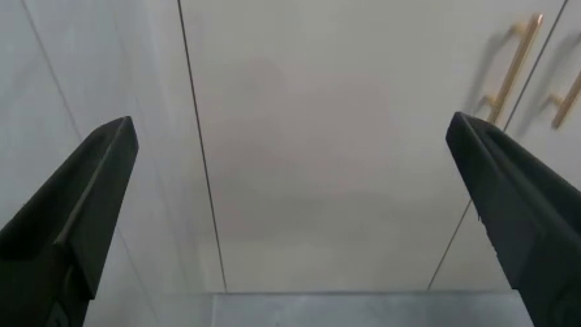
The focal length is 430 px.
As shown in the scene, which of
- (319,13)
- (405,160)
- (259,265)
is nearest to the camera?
(319,13)

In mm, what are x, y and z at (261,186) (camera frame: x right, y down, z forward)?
(-43, 32, 597)

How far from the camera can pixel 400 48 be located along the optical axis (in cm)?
44.4

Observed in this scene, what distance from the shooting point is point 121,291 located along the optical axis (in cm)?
37.3

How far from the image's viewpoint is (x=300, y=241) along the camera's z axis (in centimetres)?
72.3

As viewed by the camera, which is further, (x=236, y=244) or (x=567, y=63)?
(x=236, y=244)

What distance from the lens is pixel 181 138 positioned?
518 millimetres

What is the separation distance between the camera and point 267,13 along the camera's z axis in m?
0.402

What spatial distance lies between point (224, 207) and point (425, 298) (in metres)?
0.560

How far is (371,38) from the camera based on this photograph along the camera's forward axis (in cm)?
43.2

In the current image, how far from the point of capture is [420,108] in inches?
20.02

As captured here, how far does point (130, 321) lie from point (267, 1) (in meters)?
0.330

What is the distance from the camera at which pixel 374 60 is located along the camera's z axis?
1.484 feet

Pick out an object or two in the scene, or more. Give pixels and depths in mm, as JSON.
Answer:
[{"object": "cabinets", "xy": [343, 103], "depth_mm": 493}]

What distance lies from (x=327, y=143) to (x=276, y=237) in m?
0.238

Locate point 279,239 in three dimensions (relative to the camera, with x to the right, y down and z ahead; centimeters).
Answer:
(-2.1, 12.6, 71.7)

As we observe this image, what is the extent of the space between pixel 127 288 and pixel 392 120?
0.349 metres

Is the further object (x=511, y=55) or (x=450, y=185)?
(x=450, y=185)
